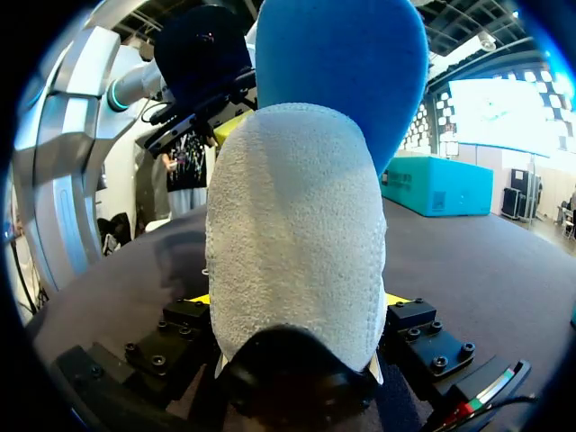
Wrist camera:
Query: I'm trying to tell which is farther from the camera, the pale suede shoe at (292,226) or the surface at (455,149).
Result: surface at (455,149)
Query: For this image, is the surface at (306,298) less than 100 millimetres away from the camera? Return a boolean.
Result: true
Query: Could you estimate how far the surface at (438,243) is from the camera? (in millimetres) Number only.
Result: 237
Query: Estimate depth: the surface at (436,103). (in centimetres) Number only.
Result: 389.9
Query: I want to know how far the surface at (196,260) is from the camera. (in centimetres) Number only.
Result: 21.9
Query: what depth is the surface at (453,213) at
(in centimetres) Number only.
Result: 36.6
